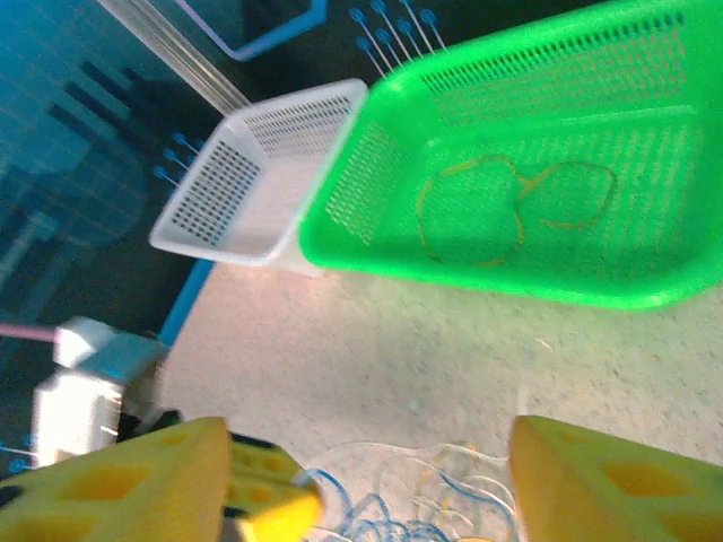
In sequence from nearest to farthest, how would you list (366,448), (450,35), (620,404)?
1. (620,404)
2. (366,448)
3. (450,35)

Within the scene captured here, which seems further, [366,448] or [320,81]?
[320,81]

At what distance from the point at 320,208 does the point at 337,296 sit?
0.11 metres

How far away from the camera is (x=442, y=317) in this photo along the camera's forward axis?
426mm

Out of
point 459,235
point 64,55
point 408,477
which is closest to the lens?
point 408,477

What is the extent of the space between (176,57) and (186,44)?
0.090 ft

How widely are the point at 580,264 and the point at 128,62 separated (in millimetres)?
734

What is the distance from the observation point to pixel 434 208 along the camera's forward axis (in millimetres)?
496

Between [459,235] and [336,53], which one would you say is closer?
[459,235]

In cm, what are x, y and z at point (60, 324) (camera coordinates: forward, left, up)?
(64.9, 44.9, -7.3)

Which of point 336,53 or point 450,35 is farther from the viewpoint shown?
point 336,53

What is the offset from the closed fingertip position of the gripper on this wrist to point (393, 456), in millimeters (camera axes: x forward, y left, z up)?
(293, -25, -124)

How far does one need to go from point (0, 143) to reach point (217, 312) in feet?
1.19

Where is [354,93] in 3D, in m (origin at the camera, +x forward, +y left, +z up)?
(0.540, 0.011, 0.223)

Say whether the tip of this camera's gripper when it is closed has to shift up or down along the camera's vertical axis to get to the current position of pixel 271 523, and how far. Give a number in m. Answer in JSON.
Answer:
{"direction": "down", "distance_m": 0.072}

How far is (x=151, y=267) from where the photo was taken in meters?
0.75

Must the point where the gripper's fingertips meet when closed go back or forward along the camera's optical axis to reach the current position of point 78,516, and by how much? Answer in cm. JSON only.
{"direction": "back", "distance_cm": 3.4}

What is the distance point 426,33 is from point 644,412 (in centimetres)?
50.7

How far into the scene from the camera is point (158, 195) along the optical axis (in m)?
0.75

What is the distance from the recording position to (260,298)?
24.35 inches

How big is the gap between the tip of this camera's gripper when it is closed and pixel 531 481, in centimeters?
3.2

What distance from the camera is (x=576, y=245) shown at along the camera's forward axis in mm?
376

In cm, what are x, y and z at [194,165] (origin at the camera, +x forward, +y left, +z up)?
(72.2, 27.6, 18.1)

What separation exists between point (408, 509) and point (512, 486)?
0.289ft

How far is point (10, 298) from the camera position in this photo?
60.3cm

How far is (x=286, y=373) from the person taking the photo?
1.691 ft

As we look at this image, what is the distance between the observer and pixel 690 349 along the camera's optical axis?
0.30m
